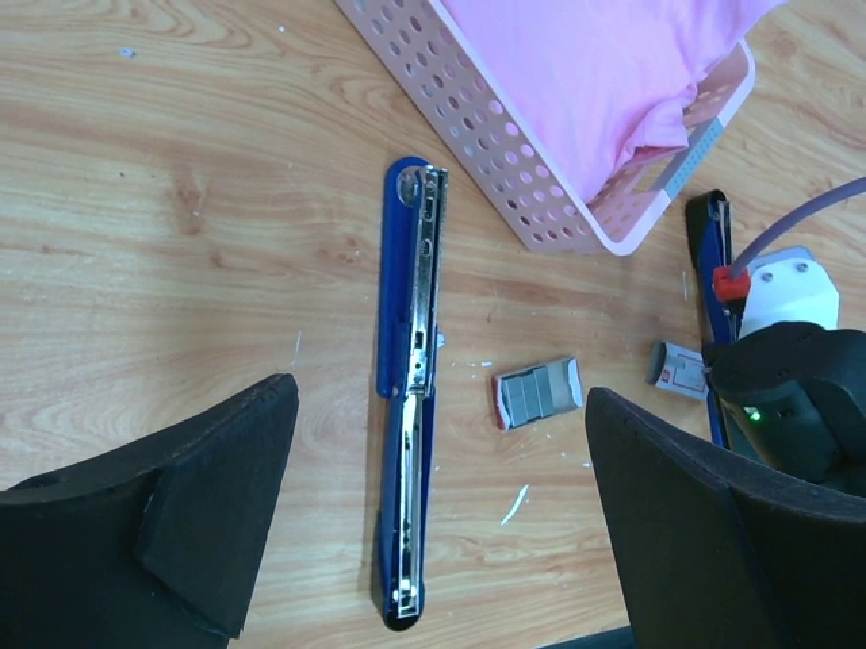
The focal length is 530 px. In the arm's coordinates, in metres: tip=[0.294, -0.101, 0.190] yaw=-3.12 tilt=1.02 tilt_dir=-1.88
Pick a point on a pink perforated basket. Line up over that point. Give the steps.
Pink perforated basket: pixel (413, 34)
Going straight down, the gripper lands at: (296, 374)
Gap right in the image ≈ 0.041 m
Gap up in the image ≈ 0.188 m
Image right, in the arm's axes = (cos(yaw), sin(yaw)) = (cos(-3.12), sin(-3.12)) = (-1.000, -0.022)
Image up, in the arm's axes = (-sin(yaw), cos(yaw)) = (0.022, -1.000)
Move = gap right × image right + gap up × image up = 0.041 × (-1.000, -0.022) + 0.188 × (0.022, -1.000) = (-0.037, -0.189) m
Goal = tip + move = (0.294, -0.101) + (-0.037, -0.189) = (0.257, -0.290) m
Distance to move = √((-0.037)² + (-0.189)²) = 0.193 m
Lined up already (within 0.02 m)? 0.193 ≥ 0.02, so no
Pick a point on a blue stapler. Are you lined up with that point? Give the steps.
Blue stapler: pixel (416, 185)
Going straight down, the gripper lands at: (296, 374)
Gap right in the image ≈ 0.061 m
Gap up in the image ≈ 0.116 m
Image right, in the arm's axes = (cos(yaw), sin(yaw)) = (cos(-3.12), sin(-3.12)) = (-1.000, -0.022)
Image up, in the arm's axes = (-sin(yaw), cos(yaw)) = (0.022, -1.000)
Move = gap right × image right + gap up × image up = 0.061 × (-1.000, -0.022) + 0.116 × (0.022, -1.000) = (-0.058, -0.117) m
Goal = tip + move = (0.294, -0.101) + (-0.058, -0.117) = (0.236, -0.218) m
Distance to move = √((-0.058)² + (-0.117)²) = 0.131 m
Lined up (within 0.02 m)? 0.131 ≥ 0.02, so no
